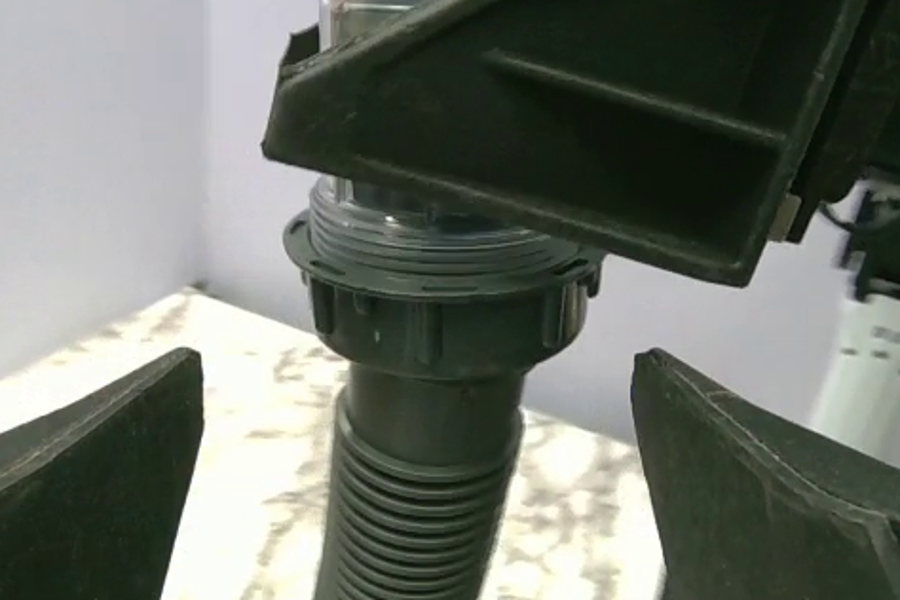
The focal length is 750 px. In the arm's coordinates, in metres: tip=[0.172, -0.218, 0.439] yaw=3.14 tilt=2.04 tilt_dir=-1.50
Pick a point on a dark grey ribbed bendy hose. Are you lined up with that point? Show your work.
Dark grey ribbed bendy hose: pixel (407, 568)
Going straight down, the gripper lands at: (417, 366)
Gap right in the picture: about 0.004 m
Gap up in the picture: about -0.002 m
Picture right, in the arm's axes = (cos(yaw), sin(yaw)) = (cos(3.14), sin(3.14)) = (-1.000, 0.002)
Picture up, in the arm's axes = (-sin(yaw), cos(yaw)) = (-0.002, -1.000)
Move = gap right * picture right + gap up * picture up = 0.004 * (-1.000, 0.002) + (-0.002) * (-0.002, -1.000) = (-0.004, 0.002) m
New position = tip + move = (0.172, -0.218) + (-0.004, 0.002) = (0.168, -0.216) m
Distance to move = sqrt((-0.004)^2 + 0.002^2) = 0.004 m
Lined up (within 0.02 m)? 0.004 < 0.02, so yes
